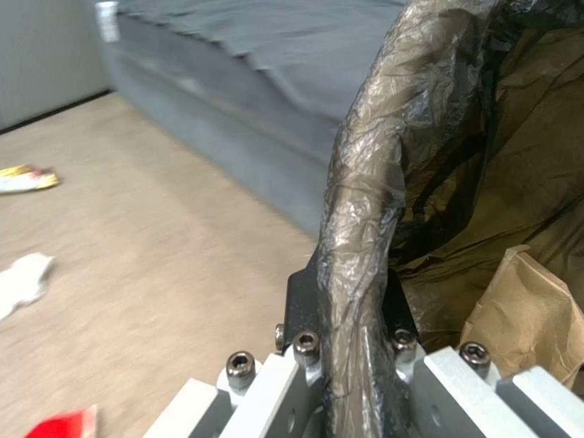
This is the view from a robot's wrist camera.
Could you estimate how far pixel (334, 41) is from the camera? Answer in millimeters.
757 millimeters
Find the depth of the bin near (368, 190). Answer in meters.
0.112 meters
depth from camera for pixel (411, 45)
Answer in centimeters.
12.7 centimeters
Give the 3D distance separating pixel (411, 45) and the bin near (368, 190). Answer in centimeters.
4.8 centimeters
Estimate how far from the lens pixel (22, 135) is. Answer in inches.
46.8 inches
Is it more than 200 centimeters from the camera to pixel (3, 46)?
no
